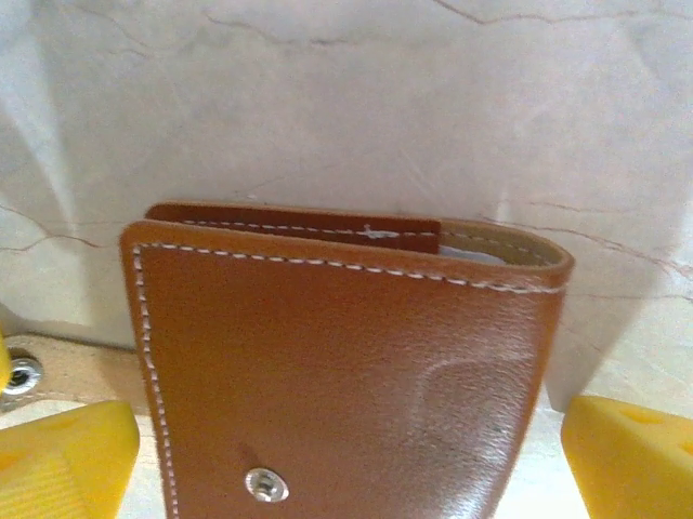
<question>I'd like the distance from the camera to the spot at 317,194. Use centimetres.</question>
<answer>8.1</answer>
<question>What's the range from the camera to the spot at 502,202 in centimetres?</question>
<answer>7.6</answer>
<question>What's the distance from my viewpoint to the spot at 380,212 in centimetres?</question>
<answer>8.1</answer>
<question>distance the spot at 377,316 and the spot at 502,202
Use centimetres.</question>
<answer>3.2</answer>
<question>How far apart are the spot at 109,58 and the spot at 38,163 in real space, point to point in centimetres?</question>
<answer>2.9</answer>
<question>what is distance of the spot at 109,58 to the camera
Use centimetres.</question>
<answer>7.6</answer>
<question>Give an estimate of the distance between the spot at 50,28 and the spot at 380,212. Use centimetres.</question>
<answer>6.8</answer>
